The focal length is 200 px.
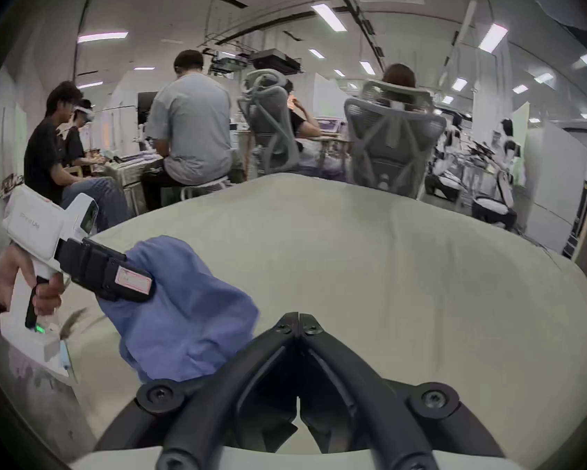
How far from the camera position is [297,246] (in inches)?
17.19

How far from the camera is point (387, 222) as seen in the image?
574 millimetres

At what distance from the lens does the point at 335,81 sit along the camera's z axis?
230.23 inches

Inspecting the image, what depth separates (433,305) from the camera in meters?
0.275

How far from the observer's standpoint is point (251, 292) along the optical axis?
1.006ft

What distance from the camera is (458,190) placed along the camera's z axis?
2.529m

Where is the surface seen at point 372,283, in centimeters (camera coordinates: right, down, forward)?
(14.4, 8.9, 33.4)

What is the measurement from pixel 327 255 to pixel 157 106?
114.8 cm

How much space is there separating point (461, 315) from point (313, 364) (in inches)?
13.54

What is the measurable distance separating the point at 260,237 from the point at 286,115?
0.947 meters

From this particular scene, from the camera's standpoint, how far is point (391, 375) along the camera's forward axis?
0.593ft

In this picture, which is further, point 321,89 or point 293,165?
point 321,89

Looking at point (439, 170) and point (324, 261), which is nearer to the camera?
point (324, 261)

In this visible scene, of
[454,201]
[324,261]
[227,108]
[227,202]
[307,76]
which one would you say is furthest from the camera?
[307,76]

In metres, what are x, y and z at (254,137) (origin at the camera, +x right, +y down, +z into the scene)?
(-0.285, -0.695, 1.293)

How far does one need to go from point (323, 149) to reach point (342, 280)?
1189 millimetres

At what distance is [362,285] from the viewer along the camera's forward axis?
329 millimetres

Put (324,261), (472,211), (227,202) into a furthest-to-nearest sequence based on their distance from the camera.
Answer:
(472,211)
(227,202)
(324,261)

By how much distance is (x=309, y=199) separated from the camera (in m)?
0.725

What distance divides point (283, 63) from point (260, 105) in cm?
602.6

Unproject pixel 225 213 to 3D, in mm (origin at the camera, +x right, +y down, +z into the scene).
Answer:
(-211, -67, 591)

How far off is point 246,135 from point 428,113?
1.923 metres

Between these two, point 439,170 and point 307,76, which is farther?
point 307,76
